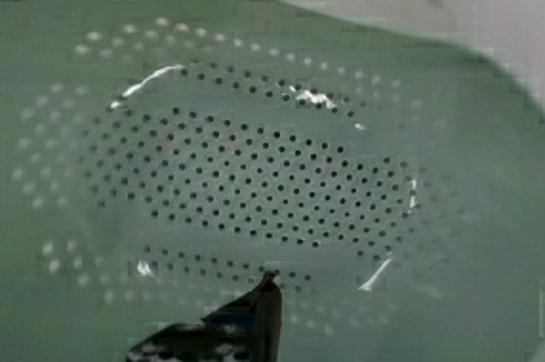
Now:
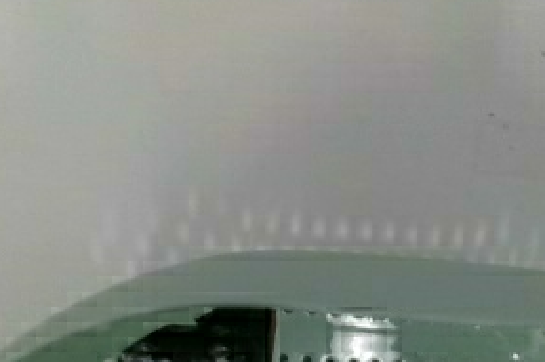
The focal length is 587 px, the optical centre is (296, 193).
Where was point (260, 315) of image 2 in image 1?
on the gripper
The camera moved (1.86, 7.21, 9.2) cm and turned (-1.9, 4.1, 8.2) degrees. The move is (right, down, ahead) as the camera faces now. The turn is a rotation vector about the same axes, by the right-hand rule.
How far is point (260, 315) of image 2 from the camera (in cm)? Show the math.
In image 1: it moves with the camera, so can't triangulate
Estimated depth ≈ 13.3 cm
